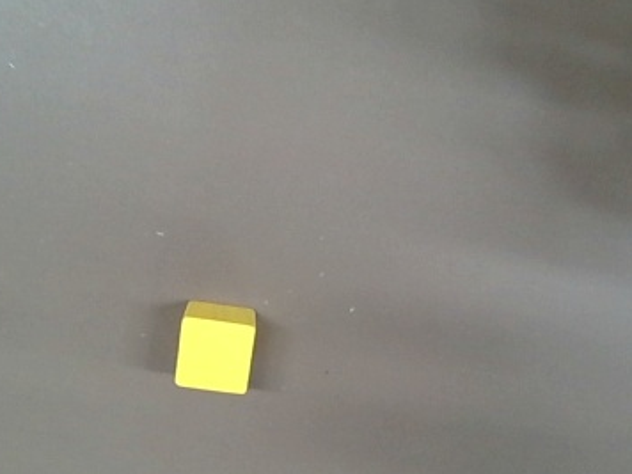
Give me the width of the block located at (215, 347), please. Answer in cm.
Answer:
5 centimeters
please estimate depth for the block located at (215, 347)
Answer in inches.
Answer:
18 inches
